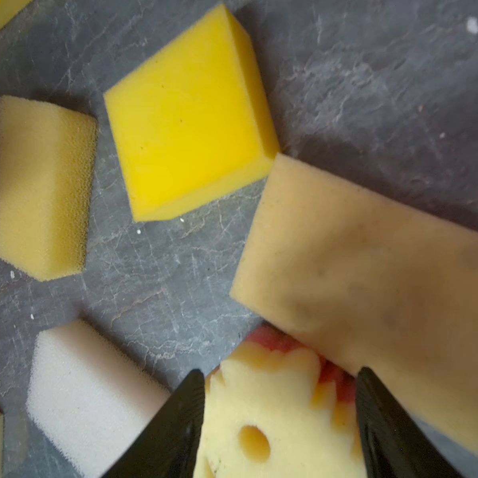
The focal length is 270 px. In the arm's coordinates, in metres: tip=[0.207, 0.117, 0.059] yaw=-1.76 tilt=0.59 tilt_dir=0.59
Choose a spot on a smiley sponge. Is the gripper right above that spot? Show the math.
Smiley sponge: at (272, 413)
Going straight down, the gripper lands at: (293, 356)
Gap right in the image: about -0.007 m
Gap up in the image: about -0.021 m
Image right, in the arm's axes = (cos(yaw), sin(yaw)) = (cos(-1.76), sin(-1.76)) = (-0.188, -0.982)
Image up, in the arm's axes = (-sin(yaw), cos(yaw)) = (0.982, -0.188)
Move = gap right * image right + gap up * image up = -0.007 * (-0.188, -0.982) + (-0.021) * (0.982, -0.188) = (-0.019, 0.011) m
Goal = tip + move = (0.207, 0.117) + (-0.019, 0.011) = (0.188, 0.128) m
Distance to move = sqrt((-0.019)^2 + 0.011^2) = 0.022 m
Lined up (within 0.02 m)? 0.022 >= 0.02, so no
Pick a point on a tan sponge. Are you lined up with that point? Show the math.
Tan sponge: at (407, 297)
Going straight down, the gripper lands at: (293, 356)
Gap right in the image: about 0.043 m
Gap up in the image: about 0.027 m
Image right, in the arm's axes = (cos(yaw), sin(yaw)) = (cos(-1.76), sin(-1.76)) = (-0.188, -0.982)
Image up, in the arm's axes = (-sin(yaw), cos(yaw)) = (0.982, -0.188)
Move = gap right * image right + gap up * image up = 0.043 * (-0.188, -0.982) + 0.027 * (0.982, -0.188) = (0.018, -0.047) m
Goal = tip + move = (0.207, 0.117) + (0.018, -0.047) = (0.225, 0.070) m
Distance to move = sqrt(0.018^2 + (-0.047)^2) = 0.050 m
Lined up (within 0.02 m)? 0.050 >= 0.02, so no
